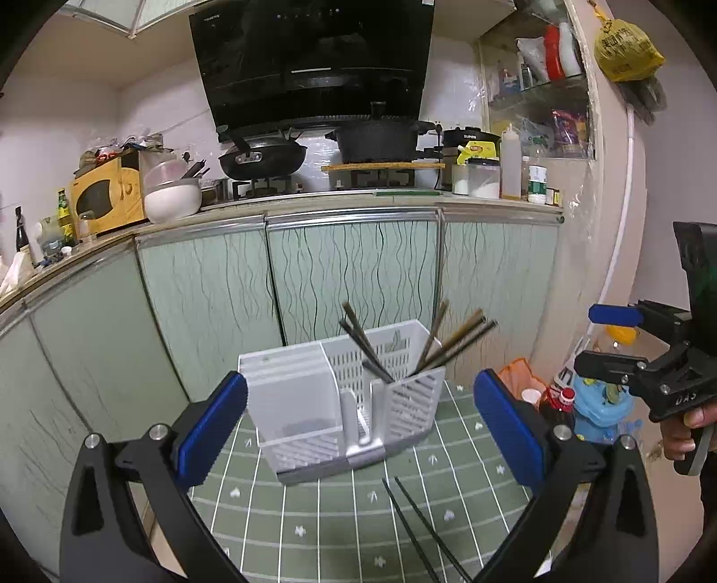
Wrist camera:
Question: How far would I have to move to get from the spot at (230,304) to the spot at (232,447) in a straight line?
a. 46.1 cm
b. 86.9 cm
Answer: a. 46.1 cm

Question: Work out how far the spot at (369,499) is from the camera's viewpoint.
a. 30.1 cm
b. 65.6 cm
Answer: a. 30.1 cm

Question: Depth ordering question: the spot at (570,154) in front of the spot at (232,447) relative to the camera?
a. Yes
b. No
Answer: b. No

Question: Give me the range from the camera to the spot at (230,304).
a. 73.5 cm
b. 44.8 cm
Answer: a. 73.5 cm

